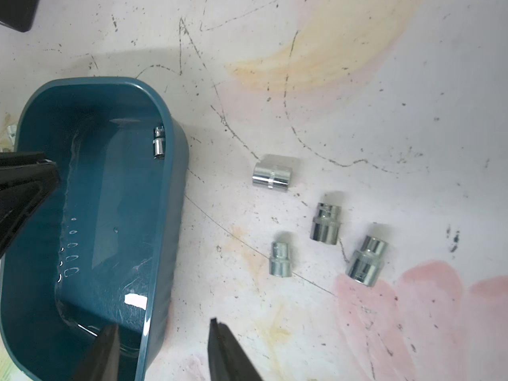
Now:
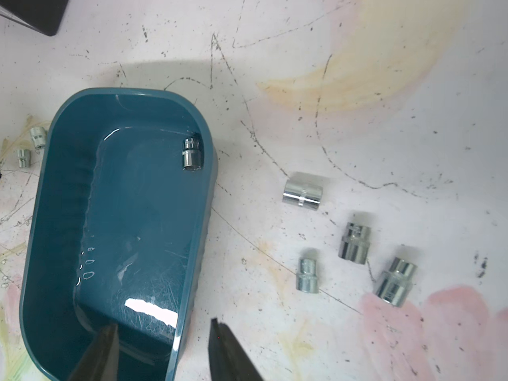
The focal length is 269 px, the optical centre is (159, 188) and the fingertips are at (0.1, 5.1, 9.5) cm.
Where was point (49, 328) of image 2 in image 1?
[31, 325]
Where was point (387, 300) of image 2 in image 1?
[359, 280]
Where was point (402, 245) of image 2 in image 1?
[374, 223]
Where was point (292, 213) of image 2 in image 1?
[264, 197]
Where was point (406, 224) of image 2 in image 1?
[377, 201]
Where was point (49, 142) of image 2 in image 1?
[18, 137]
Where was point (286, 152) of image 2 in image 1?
[256, 135]
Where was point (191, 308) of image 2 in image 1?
[168, 299]
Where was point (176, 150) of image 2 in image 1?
[148, 140]
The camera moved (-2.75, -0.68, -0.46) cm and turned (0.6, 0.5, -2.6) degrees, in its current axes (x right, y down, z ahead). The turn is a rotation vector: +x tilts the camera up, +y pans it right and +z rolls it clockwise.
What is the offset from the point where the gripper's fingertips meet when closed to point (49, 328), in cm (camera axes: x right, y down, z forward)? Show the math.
In image 1: (31, 325)
Lens distortion: small
Without the rotation = (31, 325) rotated by (-0.6, -0.5, 2.6) degrees = (21, 323)
Shift in x = 21 - 49 = -28 px
Pixels from centre = 21 - 159 = -138 px
Depth = (focal length * move right - pixels from centre * move ahead) / shift = (269 * (-2.75) - (-138) * (-0.46)) / (-28) = (-739.75 - 63.48) / (-28) = -803.23 / (-28) = 28.7 cm
Right of the camera ~ -11.8 cm
Down from the camera ~ 14.0 cm
From the fingertips = (right, down, depth) - fingertips = (-11.8, 14.0, 28.7) - (0.1, 5.1, 9.5) = (-11.9, 8.9, 19.2) cm
Would closing now pinch that exact spot? no
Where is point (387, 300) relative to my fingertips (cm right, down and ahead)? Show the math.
In image 1: (359, 280)
Lens distortion: small
Without the rotation = (359, 280) rotated by (-0.6, -0.5, 2.6) degrees = (352, 291)
Shift in x = 352 - 387 = -35 px
Pixels from centre = 352 - 159 = 193 px
Depth = (focal length * move right - pixels from centre * move ahead) / shift = (269 * (-2.75) - 193 * (-0.46)) / (-35) = (-739.75 - (-88.78)) / (-35) = -650.97 / (-35) = 18.6 cm
Right of the camera ~ 15.8 cm
Down from the camera ~ 7.3 cm
From the fingertips = (right, down, depth) - fingertips = (15.8, 7.3, 18.6) - (0.1, 5.1, 9.5) = (15.7, 2.2, 9.1) cm
Would closing now pinch that exact spot? no
